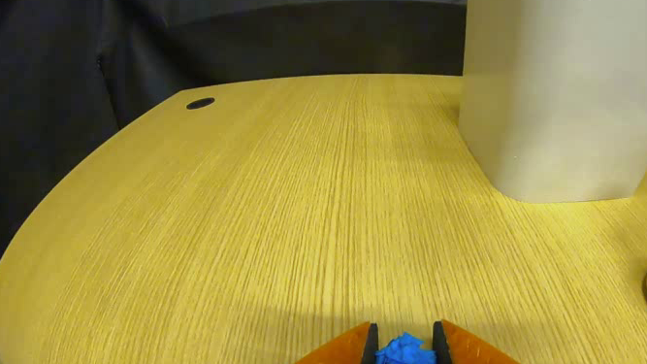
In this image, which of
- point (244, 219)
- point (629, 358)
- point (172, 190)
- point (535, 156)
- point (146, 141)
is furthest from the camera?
point (146, 141)

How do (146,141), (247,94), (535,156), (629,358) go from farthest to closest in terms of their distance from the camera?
(247,94), (146,141), (535,156), (629,358)

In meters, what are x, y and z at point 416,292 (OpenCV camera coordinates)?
(0.054, 0.076, 0.171)

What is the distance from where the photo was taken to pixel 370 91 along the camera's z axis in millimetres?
496

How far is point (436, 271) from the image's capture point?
18.3 cm

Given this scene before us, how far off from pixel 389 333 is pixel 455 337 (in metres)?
0.045

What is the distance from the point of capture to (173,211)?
281 mm

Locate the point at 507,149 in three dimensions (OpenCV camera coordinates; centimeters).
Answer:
(14.1, -3.1, 20.9)

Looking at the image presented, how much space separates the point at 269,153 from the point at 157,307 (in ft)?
0.732

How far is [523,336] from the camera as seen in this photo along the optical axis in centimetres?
12.5

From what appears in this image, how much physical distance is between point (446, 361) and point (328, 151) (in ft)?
0.900

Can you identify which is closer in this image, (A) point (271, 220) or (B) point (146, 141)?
(A) point (271, 220)

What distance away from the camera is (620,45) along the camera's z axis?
12.4cm

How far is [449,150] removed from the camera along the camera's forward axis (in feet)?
1.016

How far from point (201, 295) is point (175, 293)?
0.024 m

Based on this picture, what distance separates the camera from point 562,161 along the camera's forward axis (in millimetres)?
195

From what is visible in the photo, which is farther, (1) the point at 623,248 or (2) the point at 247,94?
(2) the point at 247,94

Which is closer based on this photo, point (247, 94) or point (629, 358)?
point (629, 358)

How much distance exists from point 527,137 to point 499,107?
0.124 feet

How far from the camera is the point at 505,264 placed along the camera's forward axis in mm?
174

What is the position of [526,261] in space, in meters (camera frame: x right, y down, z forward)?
(0.135, 0.062, 0.171)

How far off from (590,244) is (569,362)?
4.63 inches

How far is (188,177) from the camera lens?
0.334m
